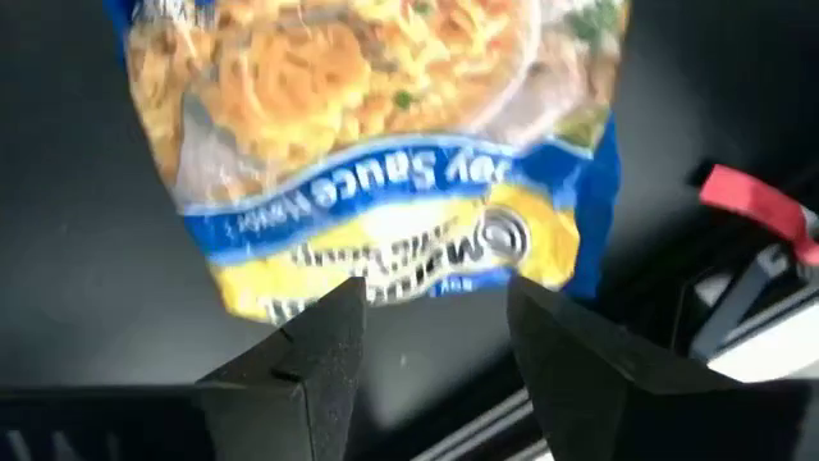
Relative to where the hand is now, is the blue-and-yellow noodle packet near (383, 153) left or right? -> Left.
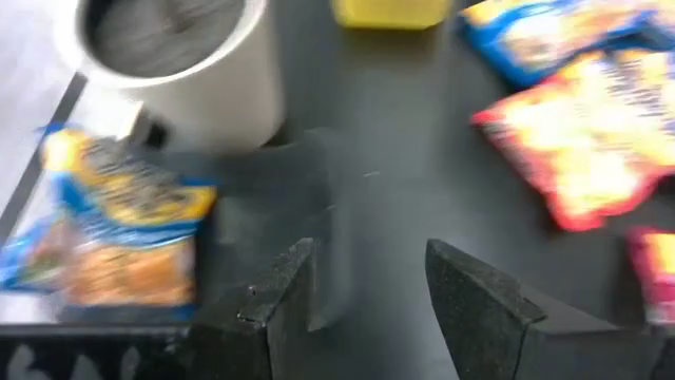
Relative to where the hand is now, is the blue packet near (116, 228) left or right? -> Left.
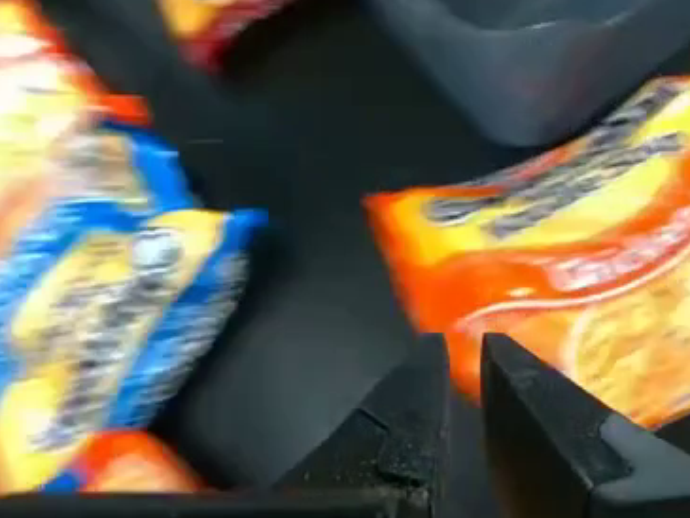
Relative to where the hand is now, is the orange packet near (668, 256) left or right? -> Right.
